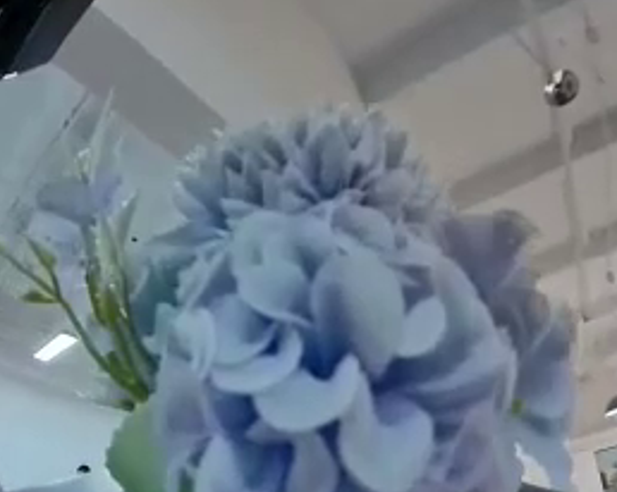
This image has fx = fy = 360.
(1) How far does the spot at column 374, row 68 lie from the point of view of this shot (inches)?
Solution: 93.6 inches
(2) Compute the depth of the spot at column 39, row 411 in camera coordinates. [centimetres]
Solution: 432.2 centimetres
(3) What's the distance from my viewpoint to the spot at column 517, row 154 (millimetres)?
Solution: 3015 millimetres
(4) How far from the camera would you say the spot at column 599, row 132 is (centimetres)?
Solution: 268.2 centimetres
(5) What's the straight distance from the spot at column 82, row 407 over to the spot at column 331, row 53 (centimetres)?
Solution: 598.4 centimetres
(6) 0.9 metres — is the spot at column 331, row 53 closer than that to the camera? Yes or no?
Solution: no
